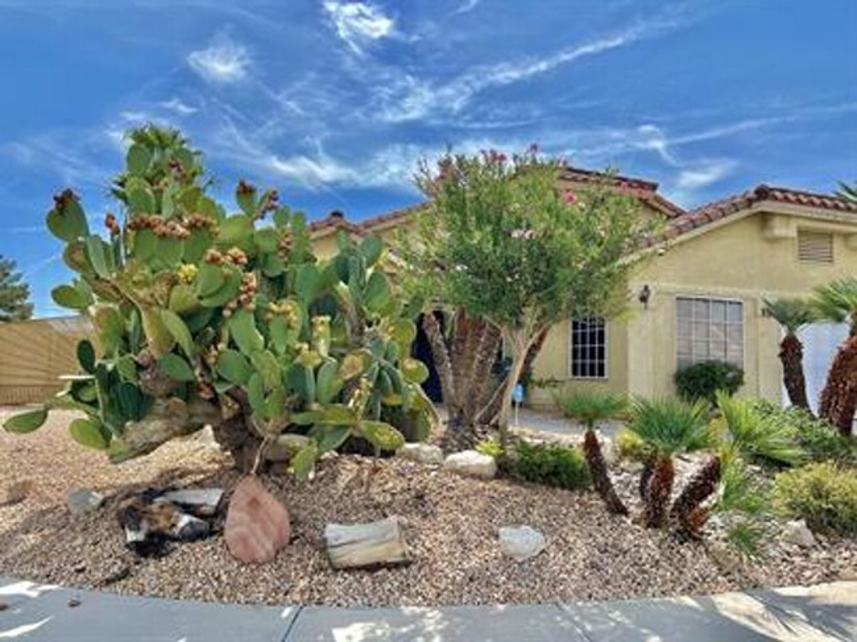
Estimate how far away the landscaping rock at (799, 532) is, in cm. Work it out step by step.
Edges: (782, 535), (814, 535)
Actual size ≈ 31.0 cm
Apparent size = 814 - 782 = 32 px
Focal length ≈ 750 px
Depth = focal length · actual size / apparent size = 750 · 31.0 / 32 = 726.6 cm
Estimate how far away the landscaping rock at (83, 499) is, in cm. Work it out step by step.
Edges: (67, 505), (104, 495)
Actual size ≈ 40.2 cm
Apparent size = √((104 - 67)² + (505 - 495)²) = 38 px
Depth = focal length · actual size / apparent size = 750 · 40.2 / 38 = 793.4 cm
